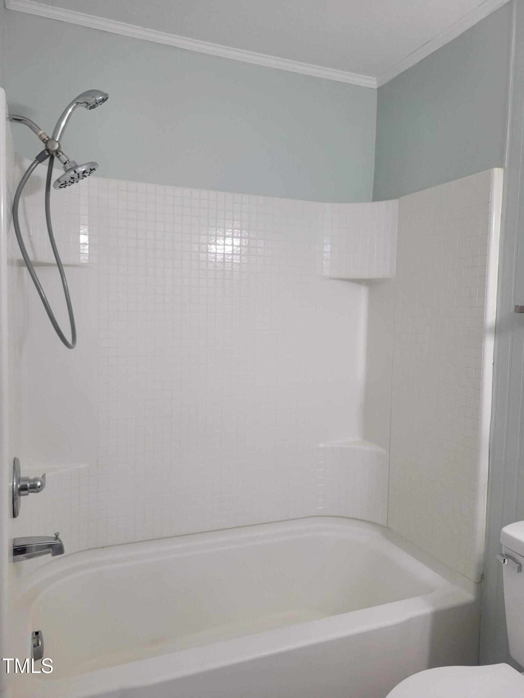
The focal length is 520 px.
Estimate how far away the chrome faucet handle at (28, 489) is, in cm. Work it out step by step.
Opposite edges: (15, 457), (15, 518)
Physical size ≈ 18.2 cm
Size in the image = 518 − 457 = 61 px
Distance from the camera = focal length × physical size / size in the image = 520 × 18.2 / 61 = 155.1 cm
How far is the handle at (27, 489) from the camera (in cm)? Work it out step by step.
Opposite edges: (15, 457), (15, 518)
Physical size ≈ 18.2 cm
Size in the image = 518 − 457 = 61 px
Distance from the camera = focal length × physical size / size in the image = 520 × 18.2 / 61 = 155.1 cm
